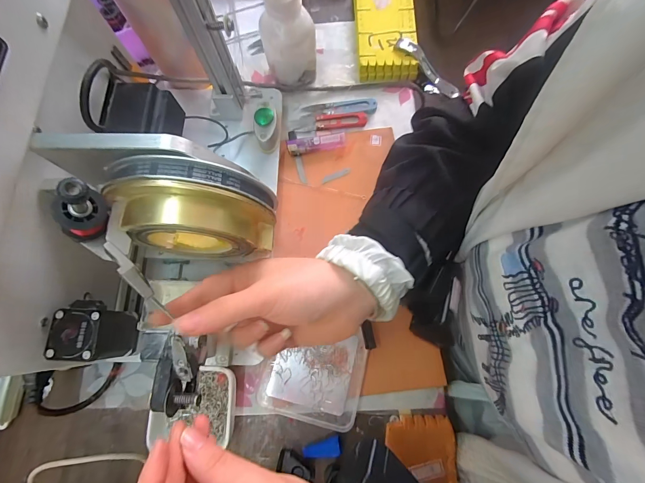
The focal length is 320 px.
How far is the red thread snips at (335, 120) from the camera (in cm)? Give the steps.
Edge pixels: (294, 128), (367, 123)
Actual span ≈ 9.9 cm
Span in the image = √((367 − 294)² + (128 − 123)²) = 73 px
Depth = focal length × actual span ÷ span in the image = 320 × 9.9 ÷ 73 = 43.4 cm
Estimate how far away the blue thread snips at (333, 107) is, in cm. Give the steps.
Edge pixels: (302, 107), (377, 107)
Actual span ≈ 10.3 cm
Span in the image = 377 − 302 = 75 px
Depth = focal length × actual span ÷ span in the image = 320 × 10.3 ÷ 75 = 43.9 cm
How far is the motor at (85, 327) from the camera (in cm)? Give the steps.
Edge pixels: (48, 331), (138, 331)
Actual span ≈ 8.2 cm
Span in the image = 138 − 48 = 90 px
Depth = focal length × actual span ÷ span in the image = 320 × 8.2 ÷ 90 = 29.2 cm
